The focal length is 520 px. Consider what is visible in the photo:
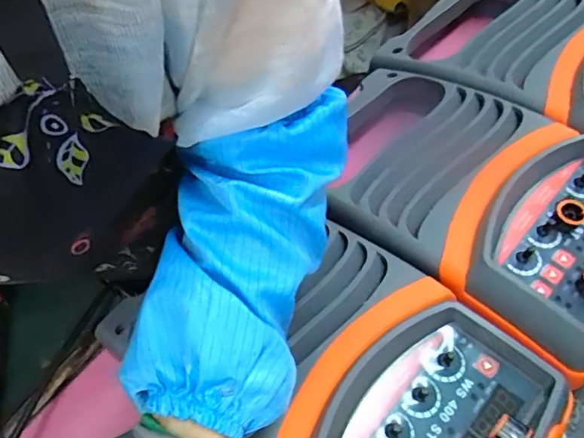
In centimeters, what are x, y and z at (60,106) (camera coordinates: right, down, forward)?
(-8.9, -4.2, 20.3)

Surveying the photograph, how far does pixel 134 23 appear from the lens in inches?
8.12

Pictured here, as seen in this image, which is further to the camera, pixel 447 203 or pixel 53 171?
pixel 447 203

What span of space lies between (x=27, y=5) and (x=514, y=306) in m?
0.358

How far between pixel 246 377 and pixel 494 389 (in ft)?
0.617

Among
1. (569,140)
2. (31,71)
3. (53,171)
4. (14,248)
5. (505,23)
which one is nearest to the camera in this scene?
(31,71)

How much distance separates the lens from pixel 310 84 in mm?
279

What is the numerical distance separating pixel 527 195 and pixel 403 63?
0.214 meters

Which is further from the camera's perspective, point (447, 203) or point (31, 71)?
point (447, 203)

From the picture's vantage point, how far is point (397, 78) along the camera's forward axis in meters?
0.559

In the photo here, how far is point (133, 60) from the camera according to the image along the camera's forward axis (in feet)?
0.716

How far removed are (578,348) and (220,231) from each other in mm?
273

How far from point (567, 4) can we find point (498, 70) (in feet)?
0.400

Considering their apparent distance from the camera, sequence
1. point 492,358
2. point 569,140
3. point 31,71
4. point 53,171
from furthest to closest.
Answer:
point 569,140 > point 492,358 > point 53,171 > point 31,71

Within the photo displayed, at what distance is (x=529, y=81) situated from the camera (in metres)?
0.517

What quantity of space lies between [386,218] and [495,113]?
0.161 m

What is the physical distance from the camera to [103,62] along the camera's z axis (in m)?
0.214

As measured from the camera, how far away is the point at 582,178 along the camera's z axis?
45.8cm

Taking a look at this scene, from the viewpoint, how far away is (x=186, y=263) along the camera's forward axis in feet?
0.967

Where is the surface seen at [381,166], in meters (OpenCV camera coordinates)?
(0.078, -0.044, 0.474)

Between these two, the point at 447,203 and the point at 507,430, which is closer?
the point at 507,430

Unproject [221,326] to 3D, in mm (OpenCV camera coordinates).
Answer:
(-38, 58, 273)
